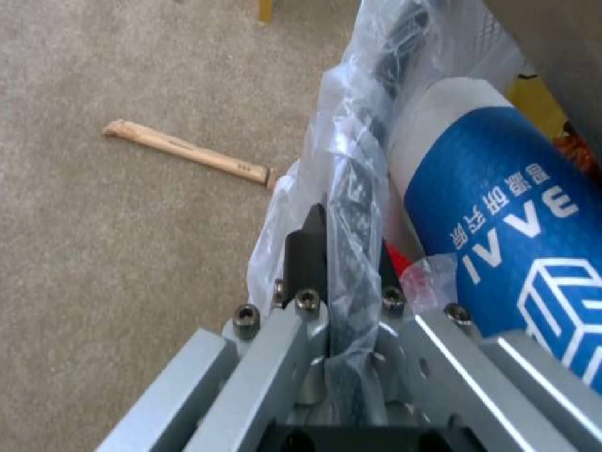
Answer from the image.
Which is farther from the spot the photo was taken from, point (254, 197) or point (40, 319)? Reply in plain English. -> Point (254, 197) is the more distant one.
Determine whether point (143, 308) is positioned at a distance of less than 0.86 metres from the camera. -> Yes
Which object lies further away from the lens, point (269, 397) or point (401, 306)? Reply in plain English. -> Point (401, 306), I'd say.
